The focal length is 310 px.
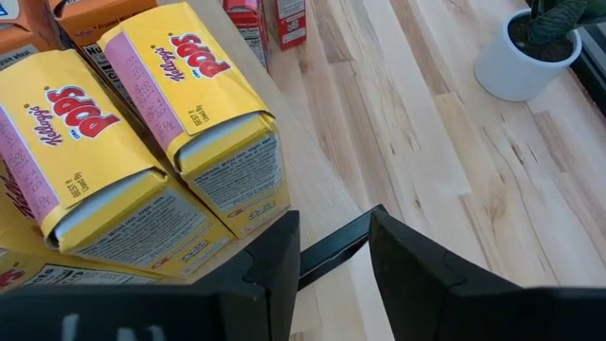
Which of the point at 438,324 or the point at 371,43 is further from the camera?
the point at 371,43

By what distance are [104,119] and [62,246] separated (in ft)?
0.138

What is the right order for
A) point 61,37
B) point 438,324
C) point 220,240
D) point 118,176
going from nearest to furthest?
point 438,324 < point 118,176 < point 61,37 < point 220,240

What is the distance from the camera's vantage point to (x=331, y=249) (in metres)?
0.176

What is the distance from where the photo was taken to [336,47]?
1.568ft

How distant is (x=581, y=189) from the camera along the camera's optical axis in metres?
0.396

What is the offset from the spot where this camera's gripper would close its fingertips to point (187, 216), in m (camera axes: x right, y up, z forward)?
(-0.061, 0.000, 0.022)

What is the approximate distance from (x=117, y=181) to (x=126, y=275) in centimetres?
8.0

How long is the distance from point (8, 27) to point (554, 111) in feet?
1.887

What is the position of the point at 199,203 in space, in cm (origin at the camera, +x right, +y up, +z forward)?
(-4.6, -1.3, 13.0)

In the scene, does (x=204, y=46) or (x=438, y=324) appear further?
(x=204, y=46)

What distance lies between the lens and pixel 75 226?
3.63 inches

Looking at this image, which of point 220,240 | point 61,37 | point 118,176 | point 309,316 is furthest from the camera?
point 309,316

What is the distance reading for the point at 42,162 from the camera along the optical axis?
0.094 metres

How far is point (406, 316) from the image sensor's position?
75mm

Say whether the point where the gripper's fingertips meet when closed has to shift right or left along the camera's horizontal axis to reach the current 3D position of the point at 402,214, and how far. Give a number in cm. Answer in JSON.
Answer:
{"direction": "right", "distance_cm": 10.6}

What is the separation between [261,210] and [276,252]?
0.113 meters

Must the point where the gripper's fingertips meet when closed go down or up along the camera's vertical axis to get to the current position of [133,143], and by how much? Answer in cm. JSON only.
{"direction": "up", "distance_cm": 2.8}

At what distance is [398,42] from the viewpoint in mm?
487

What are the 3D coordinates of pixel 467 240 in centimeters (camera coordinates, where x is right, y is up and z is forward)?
(19.1, -8.0, 36.6)

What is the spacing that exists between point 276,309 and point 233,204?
0.087 metres

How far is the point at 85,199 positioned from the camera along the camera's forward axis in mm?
92

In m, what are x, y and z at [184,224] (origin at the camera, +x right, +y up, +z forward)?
(-0.054, -0.023, 0.135)

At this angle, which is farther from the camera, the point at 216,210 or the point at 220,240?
the point at 220,240

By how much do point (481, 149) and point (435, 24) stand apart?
23.4 cm

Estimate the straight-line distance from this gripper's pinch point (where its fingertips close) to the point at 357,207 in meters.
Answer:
0.113

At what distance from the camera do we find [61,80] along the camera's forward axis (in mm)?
106
